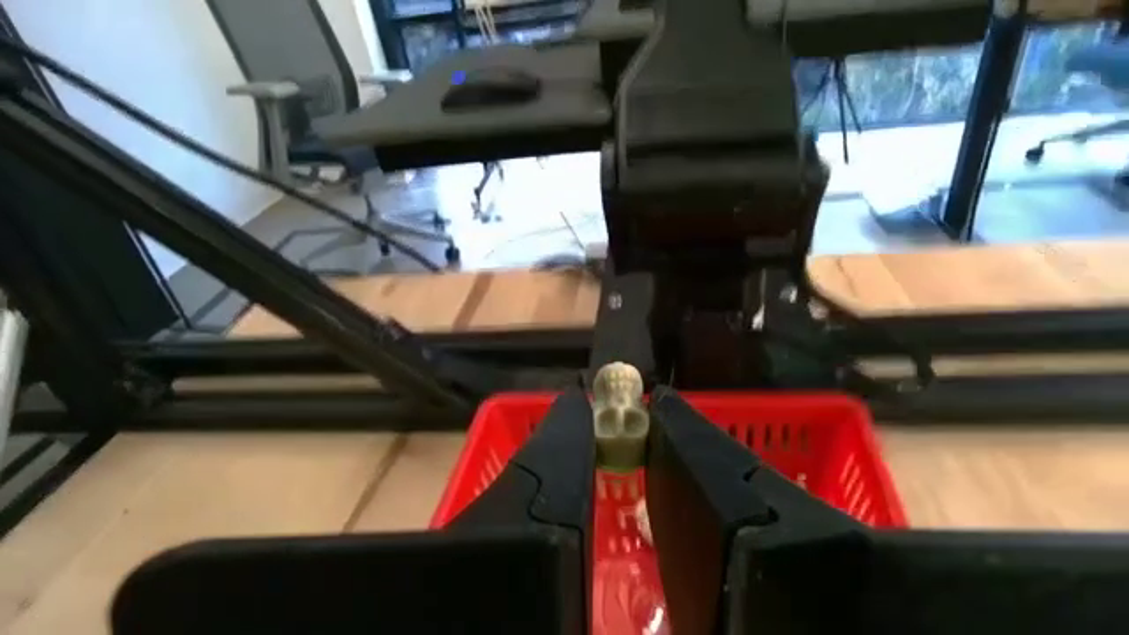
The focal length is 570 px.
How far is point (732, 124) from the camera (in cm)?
20.9
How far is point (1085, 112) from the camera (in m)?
2.605
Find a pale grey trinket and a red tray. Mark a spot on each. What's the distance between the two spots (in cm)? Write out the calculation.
Pale grey trinket: at (616, 404), depth ≈ 9.8 cm
Red tray: at (829, 463), depth ≈ 22.5 cm
Difference across the image ≈ 10.3 cm
Depth difference = 22.5 − 9.8 = 12.7 cm
Distance = √(difference across the image² + depth difference²) = √(10.3² + 12.7²) = 16.4 cm
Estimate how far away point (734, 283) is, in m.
0.252
